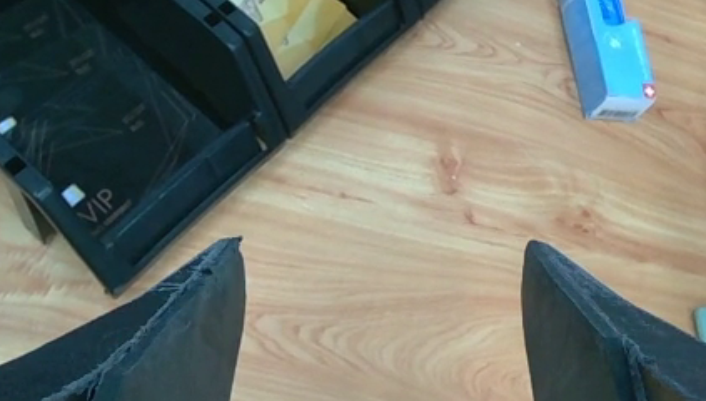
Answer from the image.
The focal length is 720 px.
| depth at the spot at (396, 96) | 44.8 cm |
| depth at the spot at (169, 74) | 40.1 cm |
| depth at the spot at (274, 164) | 41.2 cm |
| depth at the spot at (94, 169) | 37.8 cm |
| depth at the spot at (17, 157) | 30.1 cm |
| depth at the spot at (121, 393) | 8.0 cm |
